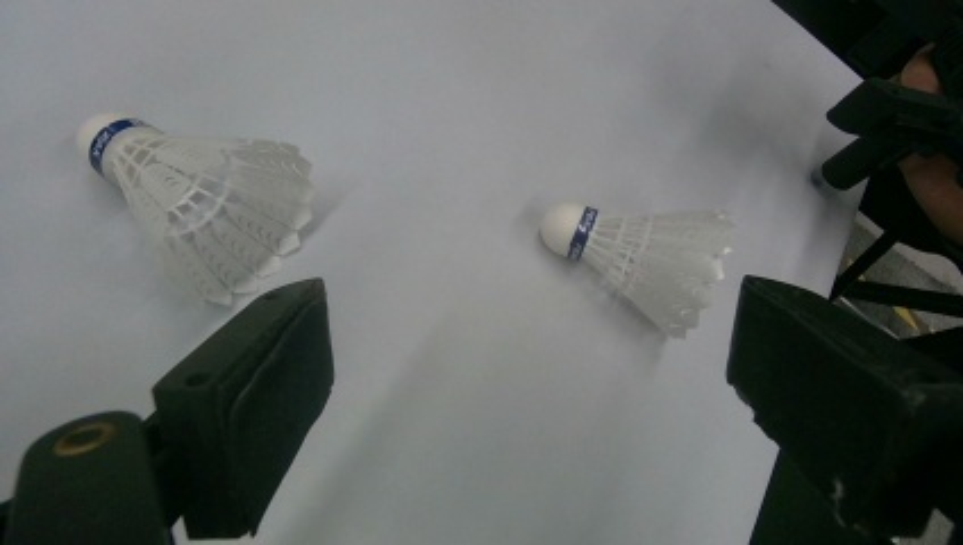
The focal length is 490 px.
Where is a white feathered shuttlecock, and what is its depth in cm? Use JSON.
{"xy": [219, 194], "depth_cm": 15.5}
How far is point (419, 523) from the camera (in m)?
0.180
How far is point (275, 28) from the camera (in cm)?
24.4
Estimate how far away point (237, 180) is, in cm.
16.0
